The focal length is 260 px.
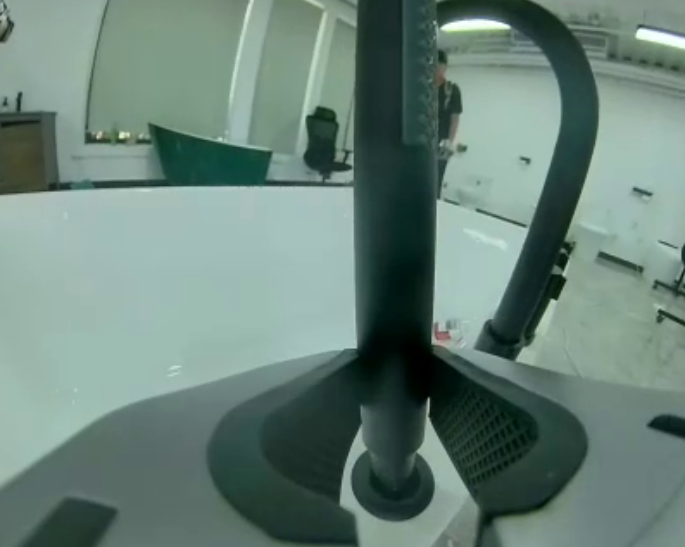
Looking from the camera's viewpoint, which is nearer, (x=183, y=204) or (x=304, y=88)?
(x=183, y=204)

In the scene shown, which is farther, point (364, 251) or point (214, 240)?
point (214, 240)

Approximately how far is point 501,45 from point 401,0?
4.624 m

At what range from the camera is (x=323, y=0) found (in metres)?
2.316

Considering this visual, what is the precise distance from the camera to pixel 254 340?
0.769 metres

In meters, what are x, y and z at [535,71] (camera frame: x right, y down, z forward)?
(2.819, -2.890, 2.441)

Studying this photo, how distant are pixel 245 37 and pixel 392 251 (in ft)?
11.741

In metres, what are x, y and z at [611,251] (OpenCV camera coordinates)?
(3.686, -0.112, 2.509)

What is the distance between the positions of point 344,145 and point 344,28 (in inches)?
71.00

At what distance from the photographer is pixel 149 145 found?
7.463 feet

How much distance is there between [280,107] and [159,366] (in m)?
3.344

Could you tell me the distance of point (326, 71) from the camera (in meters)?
2.972

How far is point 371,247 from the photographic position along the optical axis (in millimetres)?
89

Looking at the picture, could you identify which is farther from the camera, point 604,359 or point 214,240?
point 604,359

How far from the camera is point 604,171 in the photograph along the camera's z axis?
228.5 cm

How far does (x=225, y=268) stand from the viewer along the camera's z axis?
0.662m

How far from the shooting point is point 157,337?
1.982ft
